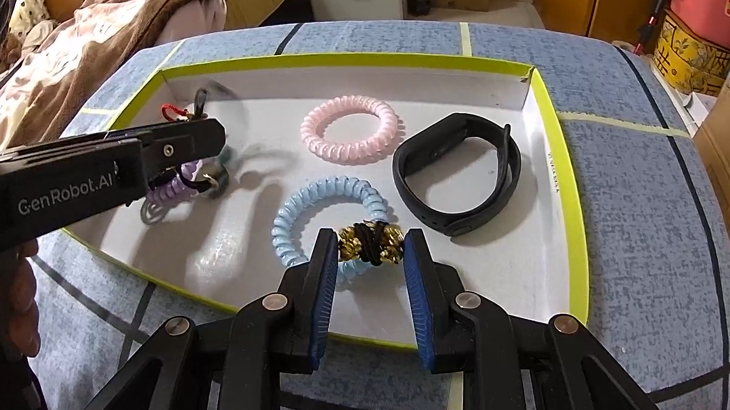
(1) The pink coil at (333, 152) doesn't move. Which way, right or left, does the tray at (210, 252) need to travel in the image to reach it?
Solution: right
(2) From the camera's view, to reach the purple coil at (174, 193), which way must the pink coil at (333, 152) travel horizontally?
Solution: left
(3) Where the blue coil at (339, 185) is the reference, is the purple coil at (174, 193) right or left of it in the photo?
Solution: left
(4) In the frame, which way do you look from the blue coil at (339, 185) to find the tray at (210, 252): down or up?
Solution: down
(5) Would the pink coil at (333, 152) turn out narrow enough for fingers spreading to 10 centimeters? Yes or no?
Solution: Yes.
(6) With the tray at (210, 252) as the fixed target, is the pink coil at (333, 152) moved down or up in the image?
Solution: down
